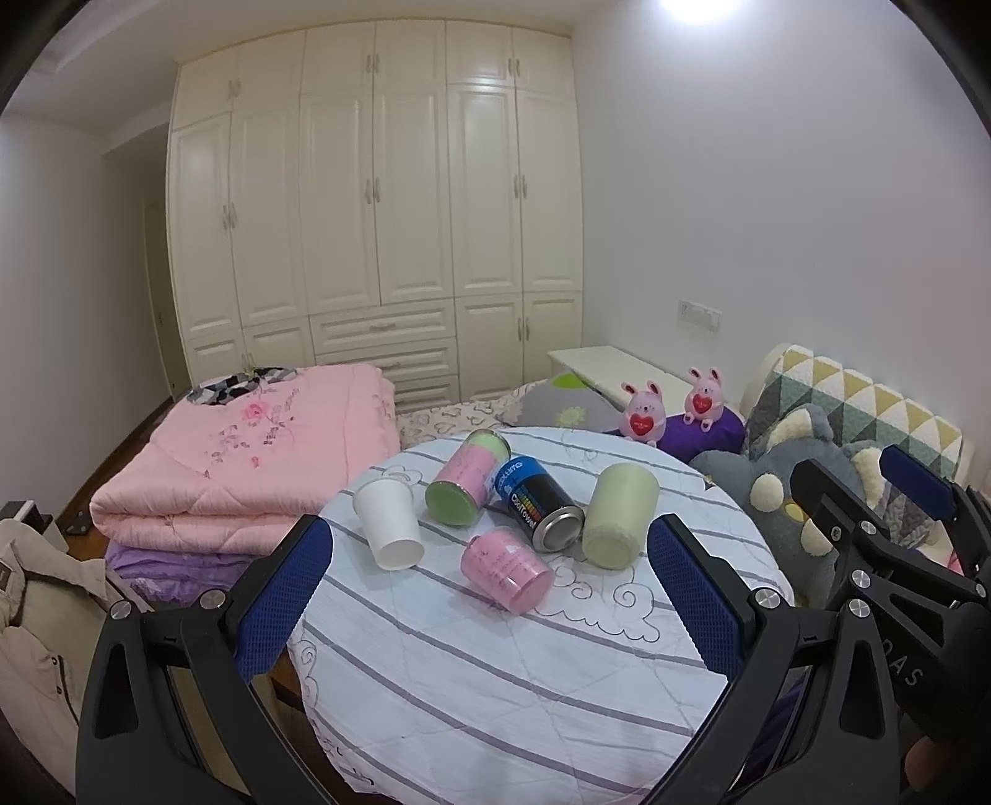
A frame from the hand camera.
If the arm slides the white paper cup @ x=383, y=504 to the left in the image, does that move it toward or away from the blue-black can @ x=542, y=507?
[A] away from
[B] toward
A
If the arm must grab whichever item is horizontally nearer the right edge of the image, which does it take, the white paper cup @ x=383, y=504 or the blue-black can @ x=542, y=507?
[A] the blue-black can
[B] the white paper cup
A
